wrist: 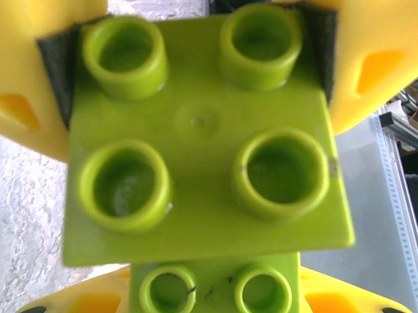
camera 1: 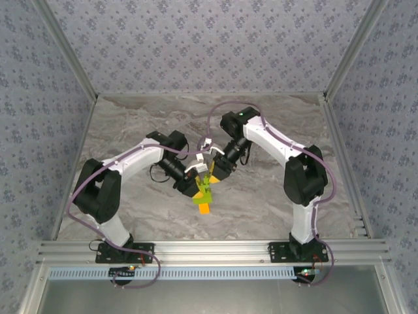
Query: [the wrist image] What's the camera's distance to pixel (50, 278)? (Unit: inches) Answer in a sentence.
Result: The photo places pixel (50, 278) at a depth of 7.1 inches.
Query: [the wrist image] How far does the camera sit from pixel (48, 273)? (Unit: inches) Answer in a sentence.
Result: Relative to the camera, pixel (48, 273) sits at a depth of 7.1 inches.
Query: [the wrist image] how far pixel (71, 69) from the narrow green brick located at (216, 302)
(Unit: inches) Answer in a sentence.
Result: The distance separating pixel (71, 69) and the narrow green brick located at (216, 302) is roughly 1.7 inches.
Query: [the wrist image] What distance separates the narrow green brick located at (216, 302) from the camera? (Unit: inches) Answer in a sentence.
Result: The distance between the camera and the narrow green brick located at (216, 302) comes out to 2.0 inches.
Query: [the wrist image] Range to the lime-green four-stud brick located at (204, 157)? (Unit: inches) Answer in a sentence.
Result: From where the picture was taken, the lime-green four-stud brick located at (204, 157) is about 1.5 inches away.
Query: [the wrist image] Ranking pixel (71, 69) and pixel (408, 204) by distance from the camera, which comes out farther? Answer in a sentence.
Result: Given pixel (71, 69) and pixel (408, 204), the farther one from the lens is pixel (408, 204).
